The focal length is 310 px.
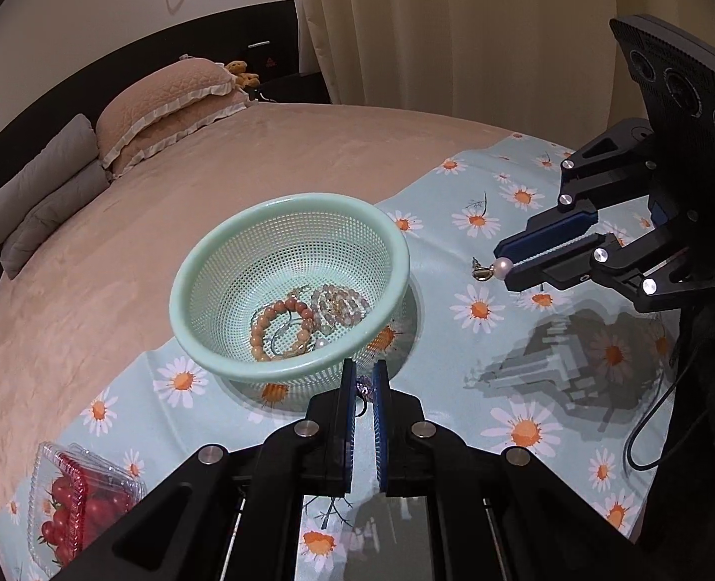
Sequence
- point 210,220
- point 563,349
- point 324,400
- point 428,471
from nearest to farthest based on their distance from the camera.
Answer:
1. point 428,471
2. point 324,400
3. point 563,349
4. point 210,220

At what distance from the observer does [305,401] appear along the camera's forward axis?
240mm

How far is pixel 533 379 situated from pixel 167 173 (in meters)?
0.928

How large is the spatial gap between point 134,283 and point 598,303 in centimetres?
60.5

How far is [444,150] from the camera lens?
0.519 metres

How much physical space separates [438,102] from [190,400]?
4.576 feet

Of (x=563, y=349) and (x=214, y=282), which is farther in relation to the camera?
(x=214, y=282)

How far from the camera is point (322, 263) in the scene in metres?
0.345

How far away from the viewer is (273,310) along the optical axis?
303 mm

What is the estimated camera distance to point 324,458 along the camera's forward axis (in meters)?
0.073

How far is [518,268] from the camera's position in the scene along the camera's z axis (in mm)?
132

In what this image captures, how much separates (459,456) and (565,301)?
281 millimetres

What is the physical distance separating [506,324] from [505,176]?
27.3cm

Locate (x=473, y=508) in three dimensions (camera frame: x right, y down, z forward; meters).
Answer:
(0.024, 0.046, 0.050)

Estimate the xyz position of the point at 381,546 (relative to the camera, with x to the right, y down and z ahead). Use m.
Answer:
(0.015, 0.173, 0.155)

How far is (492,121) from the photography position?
102.3 cm

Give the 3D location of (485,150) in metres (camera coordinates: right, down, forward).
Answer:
(0.251, -0.276, 0.527)

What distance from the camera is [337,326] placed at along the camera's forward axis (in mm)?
291

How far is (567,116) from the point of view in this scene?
782mm

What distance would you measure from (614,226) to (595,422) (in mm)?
289

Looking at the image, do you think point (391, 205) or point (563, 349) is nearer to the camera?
point (563, 349)

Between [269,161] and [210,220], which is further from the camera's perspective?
[269,161]

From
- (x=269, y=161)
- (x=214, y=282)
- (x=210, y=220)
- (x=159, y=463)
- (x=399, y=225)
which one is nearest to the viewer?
(x=159, y=463)
